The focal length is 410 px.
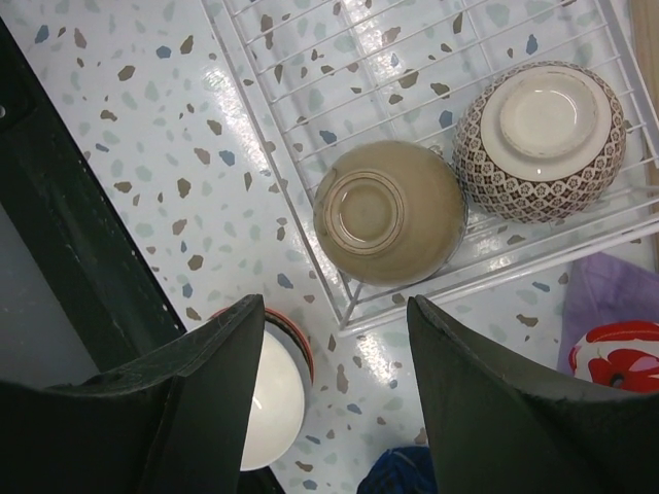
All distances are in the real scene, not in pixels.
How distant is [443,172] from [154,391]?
25.0 cm

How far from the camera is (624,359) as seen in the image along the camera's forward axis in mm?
258

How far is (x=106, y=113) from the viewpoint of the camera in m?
0.414

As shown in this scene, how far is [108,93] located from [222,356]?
0.421 m

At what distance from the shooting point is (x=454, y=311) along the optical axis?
38.4 cm

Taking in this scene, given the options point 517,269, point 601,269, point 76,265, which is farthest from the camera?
point 76,265

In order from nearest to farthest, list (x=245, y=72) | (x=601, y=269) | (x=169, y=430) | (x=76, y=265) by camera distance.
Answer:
1. (x=169, y=430)
2. (x=601, y=269)
3. (x=245, y=72)
4. (x=76, y=265)

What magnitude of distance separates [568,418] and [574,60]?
0.384 m

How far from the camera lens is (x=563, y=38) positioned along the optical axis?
33.8cm

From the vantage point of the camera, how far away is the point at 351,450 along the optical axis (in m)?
0.420

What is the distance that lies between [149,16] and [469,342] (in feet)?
1.462

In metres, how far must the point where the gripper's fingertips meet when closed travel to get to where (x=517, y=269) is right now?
0.140

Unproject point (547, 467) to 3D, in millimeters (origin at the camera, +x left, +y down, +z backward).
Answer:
(-29, 30, -56)

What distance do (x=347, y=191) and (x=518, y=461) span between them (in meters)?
0.215

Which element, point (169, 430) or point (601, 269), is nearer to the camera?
point (169, 430)

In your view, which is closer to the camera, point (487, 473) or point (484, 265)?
point (487, 473)

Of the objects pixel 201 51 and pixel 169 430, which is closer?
pixel 169 430

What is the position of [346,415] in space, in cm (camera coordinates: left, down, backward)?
(-0.9, 16.7, -41.5)

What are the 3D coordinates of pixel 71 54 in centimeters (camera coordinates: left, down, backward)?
(27.3, -20.5, -41.1)

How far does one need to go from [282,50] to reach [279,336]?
26.2 centimetres

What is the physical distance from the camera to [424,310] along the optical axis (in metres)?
0.124

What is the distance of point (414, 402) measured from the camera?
1.318 feet

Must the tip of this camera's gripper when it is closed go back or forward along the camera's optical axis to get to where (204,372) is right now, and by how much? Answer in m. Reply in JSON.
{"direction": "back", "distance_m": 0.066}

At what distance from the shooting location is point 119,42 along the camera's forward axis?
40.1 centimetres

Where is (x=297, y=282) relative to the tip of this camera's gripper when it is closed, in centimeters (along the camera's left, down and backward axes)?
(3.9, 1.1, -25.5)

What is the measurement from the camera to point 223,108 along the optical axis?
1.289ft

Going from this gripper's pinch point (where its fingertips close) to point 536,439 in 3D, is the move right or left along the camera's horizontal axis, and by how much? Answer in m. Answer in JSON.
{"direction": "right", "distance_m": 0.029}
